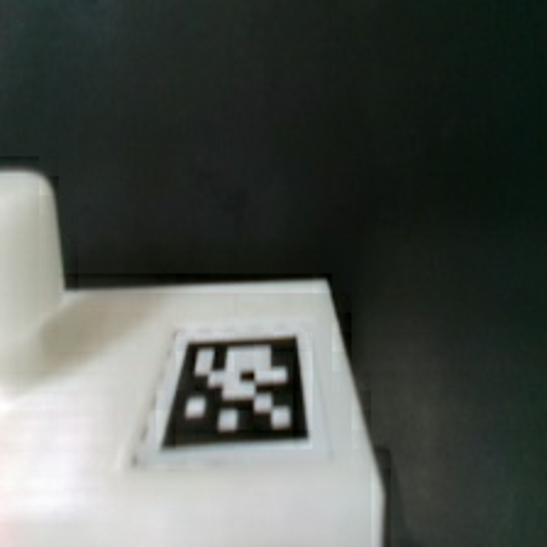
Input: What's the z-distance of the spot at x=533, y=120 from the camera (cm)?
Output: 8.9 cm
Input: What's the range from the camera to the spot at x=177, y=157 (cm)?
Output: 9.1 cm
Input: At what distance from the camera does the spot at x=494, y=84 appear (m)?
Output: 0.088 m
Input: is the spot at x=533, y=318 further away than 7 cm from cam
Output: yes
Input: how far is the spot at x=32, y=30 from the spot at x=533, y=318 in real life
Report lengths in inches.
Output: 4.9 in
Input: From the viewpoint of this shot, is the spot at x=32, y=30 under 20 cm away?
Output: yes
